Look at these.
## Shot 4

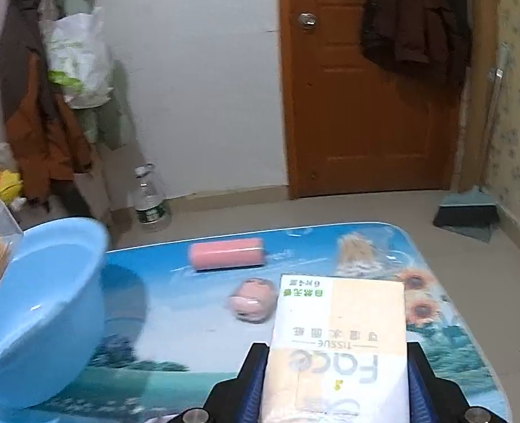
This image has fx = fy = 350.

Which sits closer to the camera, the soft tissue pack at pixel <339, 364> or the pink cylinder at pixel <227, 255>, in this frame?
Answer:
the soft tissue pack
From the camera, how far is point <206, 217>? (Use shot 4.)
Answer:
~174.1 cm
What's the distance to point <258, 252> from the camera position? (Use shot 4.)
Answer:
~39.8 cm
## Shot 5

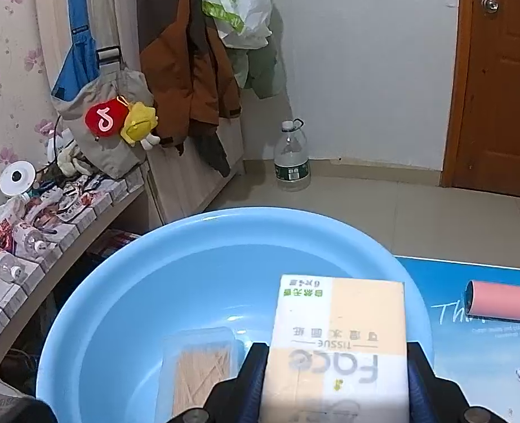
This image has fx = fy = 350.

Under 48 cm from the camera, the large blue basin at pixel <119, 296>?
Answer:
yes
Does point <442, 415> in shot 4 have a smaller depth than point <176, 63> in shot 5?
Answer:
yes
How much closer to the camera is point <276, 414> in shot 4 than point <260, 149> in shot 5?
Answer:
166.6 cm
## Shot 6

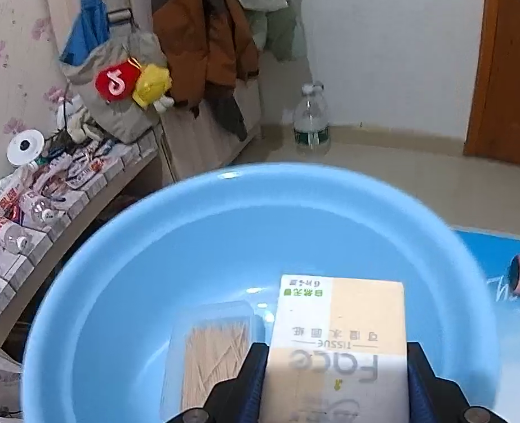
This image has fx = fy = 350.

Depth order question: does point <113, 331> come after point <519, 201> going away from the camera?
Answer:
no
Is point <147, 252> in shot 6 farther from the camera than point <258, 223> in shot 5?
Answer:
no
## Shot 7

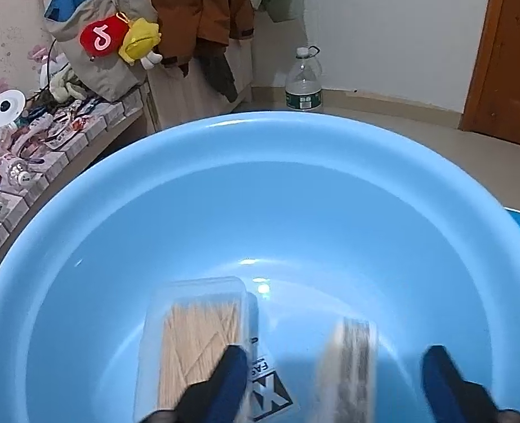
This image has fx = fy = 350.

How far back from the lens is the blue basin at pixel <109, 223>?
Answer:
~19.6 cm
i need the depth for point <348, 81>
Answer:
~145.0 cm
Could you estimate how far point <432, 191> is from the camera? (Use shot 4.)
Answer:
~170.2 cm
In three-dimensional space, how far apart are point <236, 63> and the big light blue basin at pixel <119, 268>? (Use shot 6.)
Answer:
~93.8 cm
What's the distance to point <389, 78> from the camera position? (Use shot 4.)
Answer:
~146.6 cm
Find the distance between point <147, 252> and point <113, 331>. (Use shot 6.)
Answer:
~6.3 cm
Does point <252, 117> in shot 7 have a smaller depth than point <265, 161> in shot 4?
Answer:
yes
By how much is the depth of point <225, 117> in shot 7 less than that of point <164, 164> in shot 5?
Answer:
93.8 cm
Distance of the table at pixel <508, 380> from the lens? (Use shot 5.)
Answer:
~20.0 cm
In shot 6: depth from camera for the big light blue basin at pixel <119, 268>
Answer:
~23.2 cm
